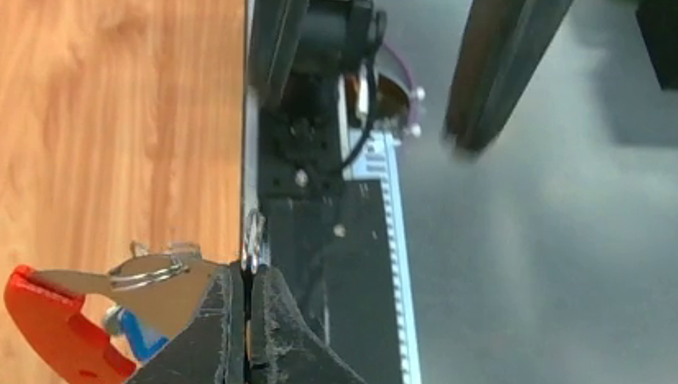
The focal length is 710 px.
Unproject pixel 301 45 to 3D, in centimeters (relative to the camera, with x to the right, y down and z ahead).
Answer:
(-2.8, -10.5, 50.8)

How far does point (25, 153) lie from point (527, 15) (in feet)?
1.763

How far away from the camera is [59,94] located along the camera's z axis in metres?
0.592

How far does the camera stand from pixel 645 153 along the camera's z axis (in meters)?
0.684

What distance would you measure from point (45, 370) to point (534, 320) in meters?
0.366

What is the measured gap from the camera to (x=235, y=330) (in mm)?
104

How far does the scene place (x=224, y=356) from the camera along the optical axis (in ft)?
0.307

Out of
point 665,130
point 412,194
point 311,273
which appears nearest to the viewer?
point 311,273

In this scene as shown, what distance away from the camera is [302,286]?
539mm

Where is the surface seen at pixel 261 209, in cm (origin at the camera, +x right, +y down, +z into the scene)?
(-6.4, 1.4, 57.1)

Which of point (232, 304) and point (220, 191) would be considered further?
point (220, 191)

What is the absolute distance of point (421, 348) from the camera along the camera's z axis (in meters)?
0.535

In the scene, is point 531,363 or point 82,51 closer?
point 531,363

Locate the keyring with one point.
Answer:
(58, 330)

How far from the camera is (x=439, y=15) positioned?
28.91 inches

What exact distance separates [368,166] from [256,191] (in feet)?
0.328

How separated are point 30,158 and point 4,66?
10.4 centimetres

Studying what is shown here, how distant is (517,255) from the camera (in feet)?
1.959
